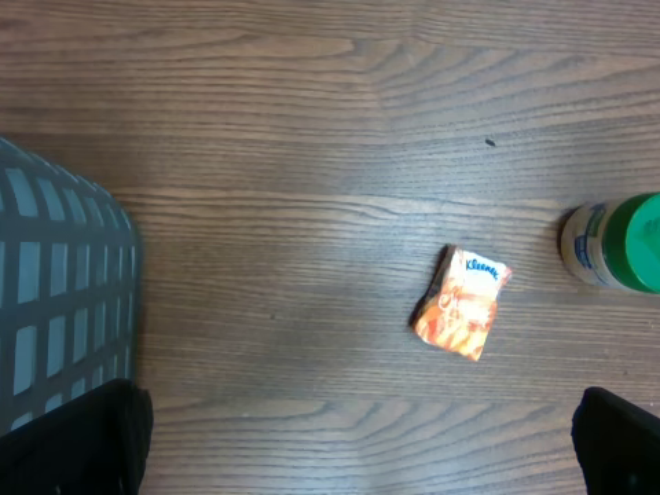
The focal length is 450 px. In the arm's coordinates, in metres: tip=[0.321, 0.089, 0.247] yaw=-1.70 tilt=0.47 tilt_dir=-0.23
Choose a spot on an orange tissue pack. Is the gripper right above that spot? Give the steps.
Orange tissue pack: pixel (459, 303)
Where the gripper would land: (340, 295)
Gap right in the image ≈ 0.086 m
Gap up in the image ≈ -0.002 m
Image right, in the arm's axes = (cos(yaw), sin(yaw)) = (cos(-1.70), sin(-1.70)) = (-0.129, -0.992)
Image up, in the arm's axes = (-sin(yaw), cos(yaw)) = (0.992, -0.129)
Move = gap right · image right + gap up · image up = 0.086 · (-0.129, -0.992) + (-0.002) · (0.992, -0.129) = (-0.013, -0.085) m
New position = tip + move = (0.321, 0.089) + (-0.013, -0.085) = (0.308, 0.004) m
Length of the move = √((-0.013)² + (-0.085)²) = 0.086 m
Lined up (within 0.02 m)? 0.086 ≥ 0.02, so no
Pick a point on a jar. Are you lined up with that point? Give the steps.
Jar: pixel (642, 241)
Where the gripper would land: (340, 295)
Gap right in the image ≈ 0.186 m
Gap up in the image ≈ 0.042 m
Image right, in the arm's axes = (cos(yaw), sin(yaw)) = (cos(-1.70), sin(-1.70)) = (-0.129, -0.992)
Image up, in the arm's axes = (-sin(yaw), cos(yaw)) = (0.992, -0.129)
Move = gap right · image right + gap up · image up = 0.186 · (-0.129, -0.992) + 0.042 · (0.992, -0.129) = (0.018, -0.190) m
New position = tip + move = (0.321, 0.089) + (0.018, -0.190) = (0.339, -0.101) m
Length of the move = √(0.018² + (-0.190)²) = 0.191 m
Lined up (within 0.02 m)? 0.191 ≥ 0.02, so no
